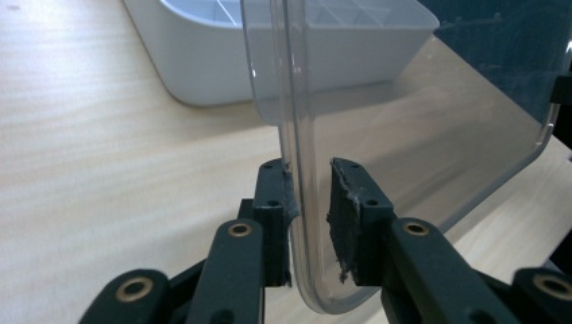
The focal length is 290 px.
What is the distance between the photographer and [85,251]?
0.506 ft

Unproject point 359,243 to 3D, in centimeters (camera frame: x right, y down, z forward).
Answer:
(2.0, 2.2, 7.9)

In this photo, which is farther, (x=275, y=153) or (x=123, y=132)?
(x=275, y=153)

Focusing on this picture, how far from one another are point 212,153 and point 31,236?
113 mm

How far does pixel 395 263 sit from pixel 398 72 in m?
0.134

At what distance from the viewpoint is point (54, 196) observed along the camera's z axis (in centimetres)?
16.5

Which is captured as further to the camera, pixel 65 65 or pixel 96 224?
pixel 65 65

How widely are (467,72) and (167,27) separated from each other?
20.3 cm

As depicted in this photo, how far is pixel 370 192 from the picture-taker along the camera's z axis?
84 mm

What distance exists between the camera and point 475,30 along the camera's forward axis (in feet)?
0.616

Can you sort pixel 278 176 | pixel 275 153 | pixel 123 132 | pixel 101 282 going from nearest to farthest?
pixel 278 176 → pixel 101 282 → pixel 123 132 → pixel 275 153

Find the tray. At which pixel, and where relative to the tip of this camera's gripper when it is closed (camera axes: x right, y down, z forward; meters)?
[203, 61], offset (-0.068, -0.078, 0.092)

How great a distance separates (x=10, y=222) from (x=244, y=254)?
161 millimetres

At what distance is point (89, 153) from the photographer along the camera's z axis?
0.614 feet

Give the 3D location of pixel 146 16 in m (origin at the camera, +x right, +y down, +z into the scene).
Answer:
(-0.108, -0.113, 0.225)

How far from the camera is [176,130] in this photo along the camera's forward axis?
22.2 centimetres

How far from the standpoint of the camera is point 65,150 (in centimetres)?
18.3

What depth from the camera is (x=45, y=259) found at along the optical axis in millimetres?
146
